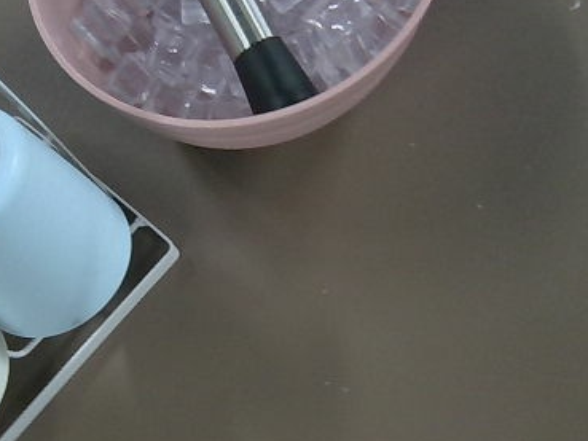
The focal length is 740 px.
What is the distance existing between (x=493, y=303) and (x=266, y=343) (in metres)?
0.12

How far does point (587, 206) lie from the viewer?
393mm

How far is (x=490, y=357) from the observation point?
1.224 feet

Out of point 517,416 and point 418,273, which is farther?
point 418,273

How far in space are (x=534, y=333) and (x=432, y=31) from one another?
178mm

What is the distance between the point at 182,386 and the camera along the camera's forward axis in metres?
0.38

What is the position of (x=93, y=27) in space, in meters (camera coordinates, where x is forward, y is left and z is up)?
(0.389, 0.105, 0.101)

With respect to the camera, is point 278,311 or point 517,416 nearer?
point 517,416

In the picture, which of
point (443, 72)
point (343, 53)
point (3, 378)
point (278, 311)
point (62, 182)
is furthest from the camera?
point (443, 72)

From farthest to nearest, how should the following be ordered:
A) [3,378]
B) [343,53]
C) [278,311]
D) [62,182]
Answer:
1. [278,311]
2. [343,53]
3. [3,378]
4. [62,182]

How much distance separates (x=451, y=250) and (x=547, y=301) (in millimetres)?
53

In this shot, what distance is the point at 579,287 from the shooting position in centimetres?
38.1

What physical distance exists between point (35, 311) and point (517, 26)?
0.30m

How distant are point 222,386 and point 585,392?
178 millimetres

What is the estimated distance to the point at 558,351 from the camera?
37.1 centimetres

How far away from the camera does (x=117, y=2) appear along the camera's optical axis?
0.40 meters

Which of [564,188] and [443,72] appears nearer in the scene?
[564,188]

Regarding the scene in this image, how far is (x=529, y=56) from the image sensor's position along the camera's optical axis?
16.66 inches

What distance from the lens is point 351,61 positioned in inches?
14.18

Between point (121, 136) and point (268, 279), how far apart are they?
0.407 ft

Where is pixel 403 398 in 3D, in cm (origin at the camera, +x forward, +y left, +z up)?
(37.0, -5.5, -8.9)

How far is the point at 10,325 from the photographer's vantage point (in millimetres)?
301

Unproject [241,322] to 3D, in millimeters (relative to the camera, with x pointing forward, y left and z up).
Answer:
(389, 28, -54)
